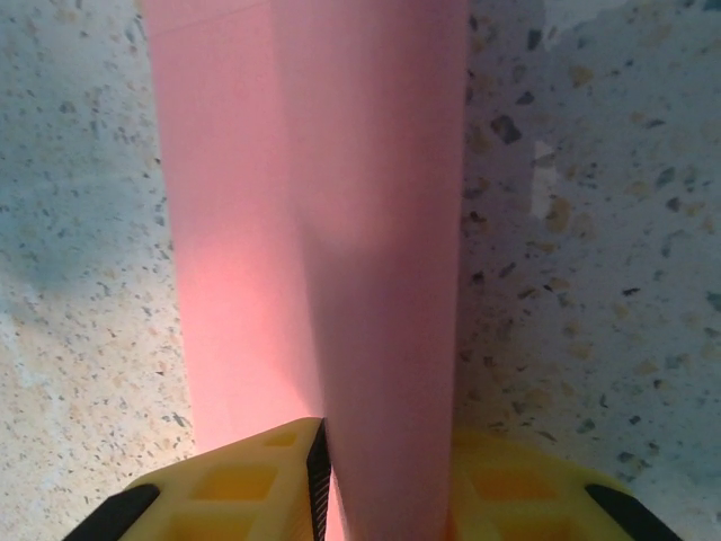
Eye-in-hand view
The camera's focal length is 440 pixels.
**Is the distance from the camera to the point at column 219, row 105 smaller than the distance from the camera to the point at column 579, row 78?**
nope

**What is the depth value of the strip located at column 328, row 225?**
8.0cm

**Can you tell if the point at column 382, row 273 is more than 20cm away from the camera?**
nope

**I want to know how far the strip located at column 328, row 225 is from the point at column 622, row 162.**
4.7cm

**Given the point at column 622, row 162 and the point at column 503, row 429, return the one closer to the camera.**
the point at column 622, row 162

